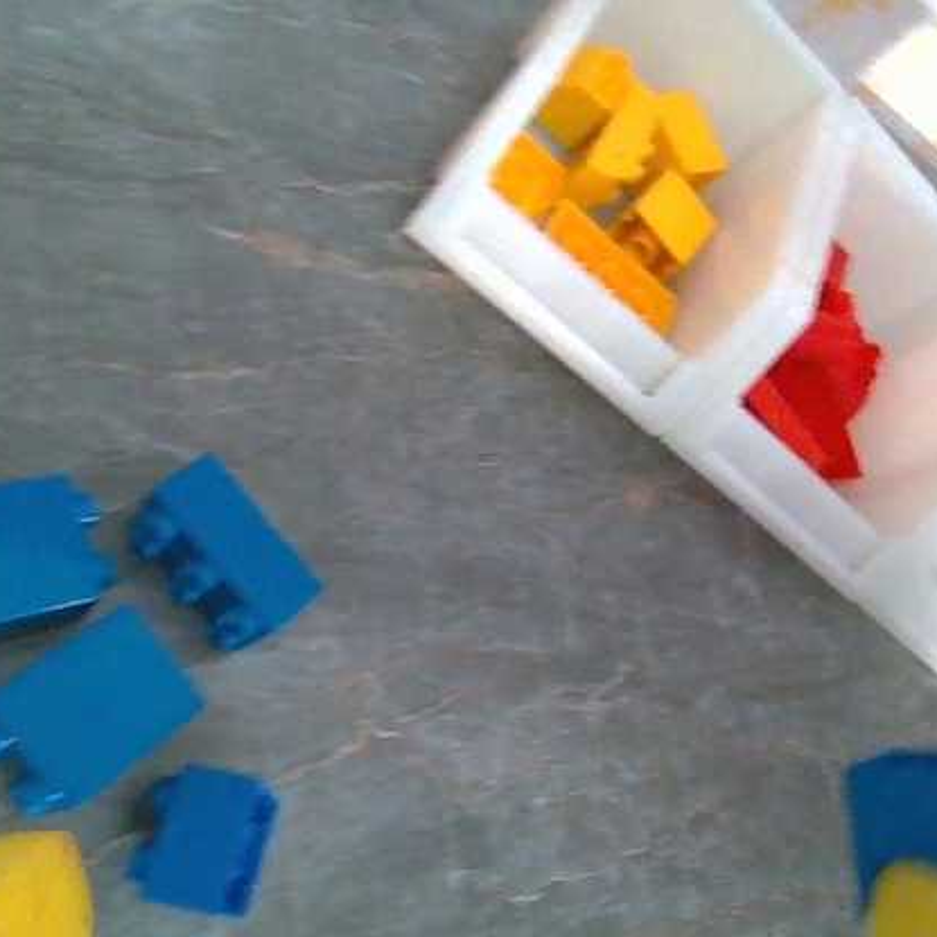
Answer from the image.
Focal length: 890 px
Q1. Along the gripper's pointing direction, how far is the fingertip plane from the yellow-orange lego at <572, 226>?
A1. Roughly 29.6 cm.

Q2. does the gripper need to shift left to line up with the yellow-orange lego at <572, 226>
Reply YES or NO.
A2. NO

